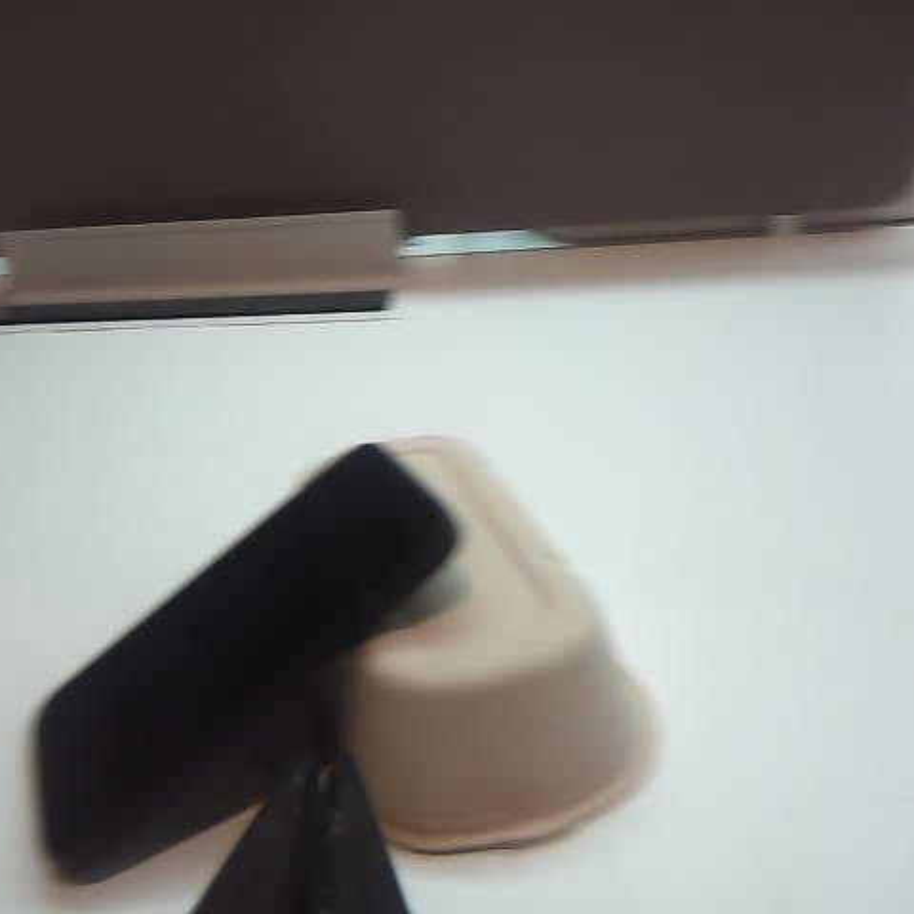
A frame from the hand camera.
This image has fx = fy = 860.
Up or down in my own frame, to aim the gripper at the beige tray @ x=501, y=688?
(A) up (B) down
B
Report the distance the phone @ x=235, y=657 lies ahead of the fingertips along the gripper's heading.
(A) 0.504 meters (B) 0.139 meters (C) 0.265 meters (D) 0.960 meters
B
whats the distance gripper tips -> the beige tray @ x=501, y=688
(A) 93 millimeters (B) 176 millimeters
B
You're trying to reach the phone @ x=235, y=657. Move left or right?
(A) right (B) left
B
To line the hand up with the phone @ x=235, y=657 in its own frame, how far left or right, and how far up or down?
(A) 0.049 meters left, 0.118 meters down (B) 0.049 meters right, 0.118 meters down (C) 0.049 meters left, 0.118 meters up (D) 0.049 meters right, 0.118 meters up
A
